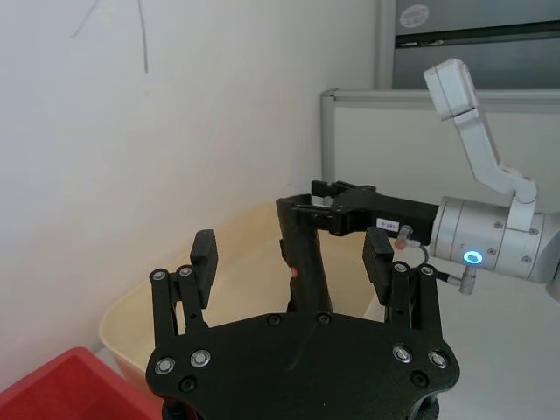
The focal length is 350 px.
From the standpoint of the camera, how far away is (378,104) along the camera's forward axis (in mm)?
740

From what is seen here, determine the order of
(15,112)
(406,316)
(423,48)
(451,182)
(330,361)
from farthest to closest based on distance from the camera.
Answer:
(423,48) → (451,182) → (15,112) → (406,316) → (330,361)

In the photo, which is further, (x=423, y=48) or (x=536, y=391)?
(x=423, y=48)

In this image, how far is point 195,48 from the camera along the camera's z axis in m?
0.476

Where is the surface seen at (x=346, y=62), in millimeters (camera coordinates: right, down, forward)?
(177, -389, 895)

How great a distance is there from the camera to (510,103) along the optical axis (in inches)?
23.64

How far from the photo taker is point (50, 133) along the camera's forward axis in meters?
0.346

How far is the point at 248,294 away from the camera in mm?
559

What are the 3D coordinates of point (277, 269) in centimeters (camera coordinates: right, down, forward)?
(-0.2, 10.2, 60.2)

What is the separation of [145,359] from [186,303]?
34.2 centimetres

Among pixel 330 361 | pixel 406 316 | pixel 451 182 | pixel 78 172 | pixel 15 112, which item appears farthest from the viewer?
pixel 451 182

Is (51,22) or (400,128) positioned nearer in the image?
(51,22)

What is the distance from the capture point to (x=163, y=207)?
1.603 feet

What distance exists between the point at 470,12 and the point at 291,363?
108.5cm

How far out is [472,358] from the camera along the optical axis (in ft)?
1.466

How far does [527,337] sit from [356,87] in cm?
74.9

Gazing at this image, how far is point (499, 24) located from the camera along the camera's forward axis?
867 mm

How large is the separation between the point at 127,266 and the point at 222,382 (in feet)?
1.282

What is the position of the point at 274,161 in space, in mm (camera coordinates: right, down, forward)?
(-10, -102, 702)

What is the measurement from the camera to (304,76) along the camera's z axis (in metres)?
0.733

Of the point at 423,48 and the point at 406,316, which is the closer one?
the point at 406,316

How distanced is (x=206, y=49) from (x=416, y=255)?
0.532 metres

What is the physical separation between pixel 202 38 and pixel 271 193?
0.325 metres
